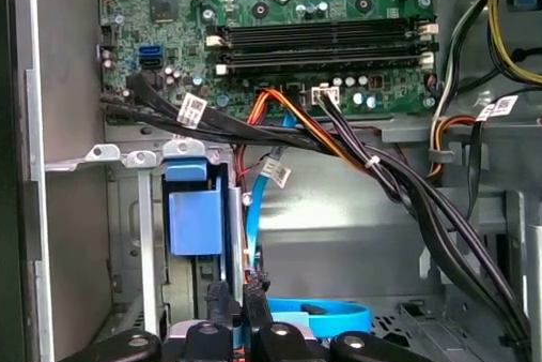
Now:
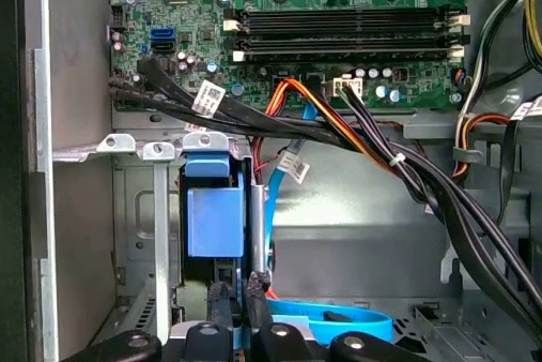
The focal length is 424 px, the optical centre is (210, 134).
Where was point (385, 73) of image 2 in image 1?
[361, 81]
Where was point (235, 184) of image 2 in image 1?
[214, 188]
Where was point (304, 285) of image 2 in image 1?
[295, 285]
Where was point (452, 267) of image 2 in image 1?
[430, 263]
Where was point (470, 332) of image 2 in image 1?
[453, 326]
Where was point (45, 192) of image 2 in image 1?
[38, 199]
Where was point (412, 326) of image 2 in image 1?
[397, 322]
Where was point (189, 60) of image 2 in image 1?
[176, 74]
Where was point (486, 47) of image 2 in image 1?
[456, 53]
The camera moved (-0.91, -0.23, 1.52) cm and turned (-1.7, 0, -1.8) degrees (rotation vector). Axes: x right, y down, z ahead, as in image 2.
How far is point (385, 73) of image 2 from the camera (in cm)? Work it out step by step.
Match in image 1: (361, 81)
Lens distortion: small
With the camera's turn undone = (361, 81) rotated by (1.7, 0, 1.8) degrees = (363, 73)
Shift in x = 363 - 385 = -22 px
Pixels from centre = 363 - 210 = 153 px
Depth = (focal length · move right - pixels from centre · move ahead) / shift = (424 · (-0.91) - 153 · 1.52) / (-22) = (-385.84 - 232.56) / (-22) = -618.4 / (-22) = 28.1 cm
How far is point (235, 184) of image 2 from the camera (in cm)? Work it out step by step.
Match in image 1: (214, 188)
Lens distortion: small
With the camera's turn undone = (214, 188) rotated by (1.7, 0, 1.8) degrees = (212, 175)
Shift in x = 212 - 235 = -23 px
Pixels from centre = 212 - 210 = 2 px
Depth = (focal length · move right - pixels from centre · move ahead) / shift = (424 · (-0.91) - 2 · 1.52) / (-23) = (-385.84 - 3.04) / (-23) = -388.88 / (-23) = 16.9 cm
